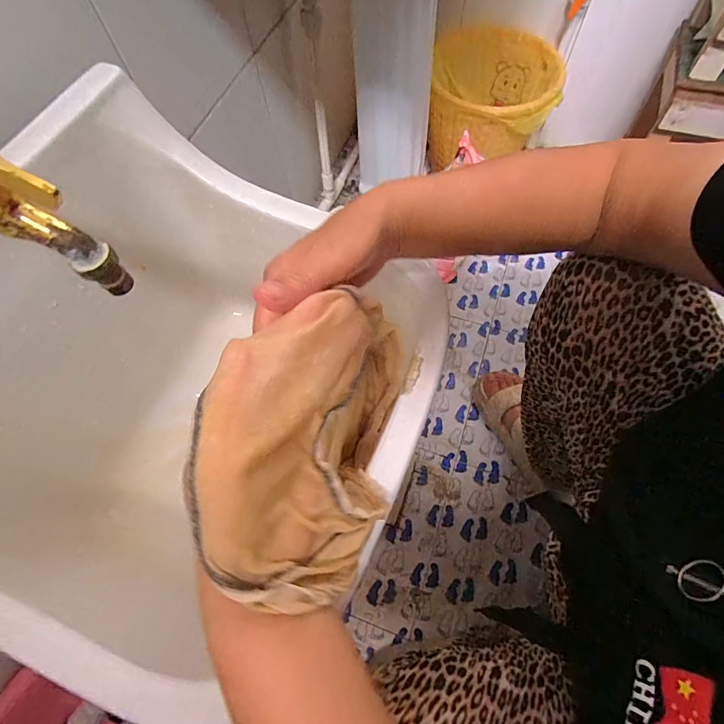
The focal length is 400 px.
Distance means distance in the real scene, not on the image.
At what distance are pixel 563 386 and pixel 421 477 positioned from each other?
39.1 centimetres

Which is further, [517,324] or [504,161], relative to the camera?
[517,324]

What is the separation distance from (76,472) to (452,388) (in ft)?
2.049

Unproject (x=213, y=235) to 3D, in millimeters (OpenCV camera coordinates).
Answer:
(-169, -144, 457)

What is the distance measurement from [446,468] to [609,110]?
0.918 meters

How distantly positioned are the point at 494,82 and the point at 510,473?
863 mm

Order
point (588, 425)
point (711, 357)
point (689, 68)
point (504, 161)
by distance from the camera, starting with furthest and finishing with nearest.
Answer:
point (689, 68) → point (588, 425) → point (711, 357) → point (504, 161)

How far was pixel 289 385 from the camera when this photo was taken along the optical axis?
20.8 cm

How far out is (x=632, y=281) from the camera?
0.347 m

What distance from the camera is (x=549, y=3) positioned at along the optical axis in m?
0.879

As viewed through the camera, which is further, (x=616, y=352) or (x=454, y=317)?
(x=454, y=317)

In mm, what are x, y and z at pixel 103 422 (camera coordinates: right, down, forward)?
(-286, 67, 443)

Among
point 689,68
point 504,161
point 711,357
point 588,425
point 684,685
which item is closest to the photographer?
point 684,685

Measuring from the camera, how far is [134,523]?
44.0 centimetres

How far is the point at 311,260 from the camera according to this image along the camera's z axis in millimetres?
227

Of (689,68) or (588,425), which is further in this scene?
(689,68)

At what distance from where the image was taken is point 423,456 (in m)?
0.759

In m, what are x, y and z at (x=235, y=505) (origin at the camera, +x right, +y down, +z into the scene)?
(-0.057, 0.065, 0.180)

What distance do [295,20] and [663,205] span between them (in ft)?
2.380

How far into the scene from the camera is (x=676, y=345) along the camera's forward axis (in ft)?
1.143

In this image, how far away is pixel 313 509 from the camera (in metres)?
0.229

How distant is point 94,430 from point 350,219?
1.218 ft

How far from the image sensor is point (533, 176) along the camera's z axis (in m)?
0.297
